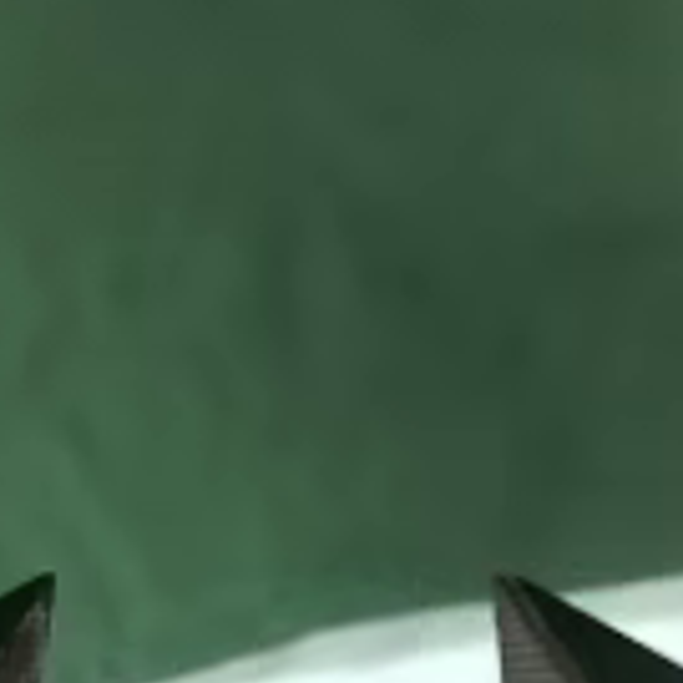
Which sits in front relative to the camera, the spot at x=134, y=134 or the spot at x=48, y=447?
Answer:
spot at x=134, y=134
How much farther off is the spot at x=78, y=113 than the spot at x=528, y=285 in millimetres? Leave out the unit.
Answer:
42
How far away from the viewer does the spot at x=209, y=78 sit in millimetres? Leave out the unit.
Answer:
229
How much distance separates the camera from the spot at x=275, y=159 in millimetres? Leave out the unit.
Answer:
226
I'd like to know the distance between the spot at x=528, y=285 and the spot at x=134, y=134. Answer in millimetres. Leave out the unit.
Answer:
91
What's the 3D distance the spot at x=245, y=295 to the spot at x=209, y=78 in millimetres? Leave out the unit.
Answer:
44
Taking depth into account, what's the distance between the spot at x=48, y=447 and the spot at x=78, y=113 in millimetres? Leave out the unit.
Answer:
87
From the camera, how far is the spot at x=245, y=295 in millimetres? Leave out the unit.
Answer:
240
